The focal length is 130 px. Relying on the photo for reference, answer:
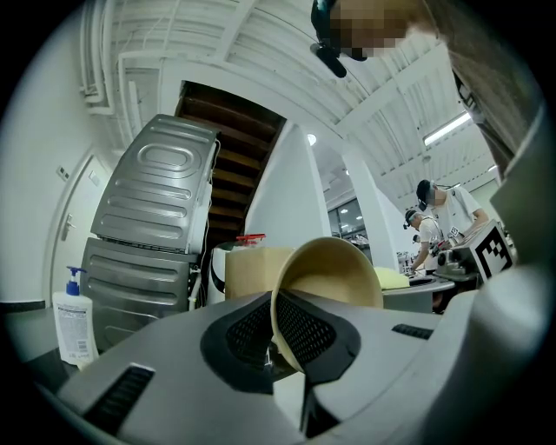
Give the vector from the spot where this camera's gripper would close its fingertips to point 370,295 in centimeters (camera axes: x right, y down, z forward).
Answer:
(9.6, 2.9, 0.8)

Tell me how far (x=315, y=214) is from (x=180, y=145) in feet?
3.255

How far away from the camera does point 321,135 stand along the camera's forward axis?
1.433 m

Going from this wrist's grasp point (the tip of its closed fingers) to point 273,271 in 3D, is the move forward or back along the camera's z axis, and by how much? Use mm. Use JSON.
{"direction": "forward", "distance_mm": 273}

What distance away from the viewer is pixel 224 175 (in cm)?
157.5

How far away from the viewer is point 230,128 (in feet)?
4.310

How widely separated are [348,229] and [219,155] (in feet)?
15.083

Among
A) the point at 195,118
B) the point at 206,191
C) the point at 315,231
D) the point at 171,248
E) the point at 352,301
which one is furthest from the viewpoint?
the point at 195,118

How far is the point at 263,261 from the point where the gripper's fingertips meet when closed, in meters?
0.286

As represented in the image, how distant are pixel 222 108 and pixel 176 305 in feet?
5.586

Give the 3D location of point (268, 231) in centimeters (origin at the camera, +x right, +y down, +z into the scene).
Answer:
(-11.8, 11.4, 157.9)

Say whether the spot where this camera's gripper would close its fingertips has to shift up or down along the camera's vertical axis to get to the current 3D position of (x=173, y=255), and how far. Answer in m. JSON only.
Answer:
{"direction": "down", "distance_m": 0.077}

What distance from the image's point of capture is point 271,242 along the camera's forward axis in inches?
58.01

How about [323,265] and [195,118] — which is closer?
[323,265]

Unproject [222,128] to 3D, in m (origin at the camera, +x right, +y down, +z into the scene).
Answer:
(-0.629, -1.081, 1.252)

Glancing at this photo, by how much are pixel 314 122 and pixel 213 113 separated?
114.4cm

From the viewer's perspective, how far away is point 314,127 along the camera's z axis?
1.336m

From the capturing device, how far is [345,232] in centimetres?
453.4

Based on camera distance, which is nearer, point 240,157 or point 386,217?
point 386,217

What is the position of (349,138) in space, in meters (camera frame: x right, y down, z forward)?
(1.098, -1.279, 1.658)

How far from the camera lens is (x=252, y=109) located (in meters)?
1.271

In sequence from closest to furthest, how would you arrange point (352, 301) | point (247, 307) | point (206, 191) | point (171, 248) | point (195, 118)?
point (247, 307) → point (352, 301) → point (171, 248) → point (206, 191) → point (195, 118)

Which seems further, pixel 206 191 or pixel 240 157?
pixel 240 157

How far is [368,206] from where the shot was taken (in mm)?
1353

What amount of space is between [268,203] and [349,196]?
12.358 ft

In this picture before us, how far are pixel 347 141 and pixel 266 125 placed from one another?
116.9 centimetres

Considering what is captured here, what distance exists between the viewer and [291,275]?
0.133m
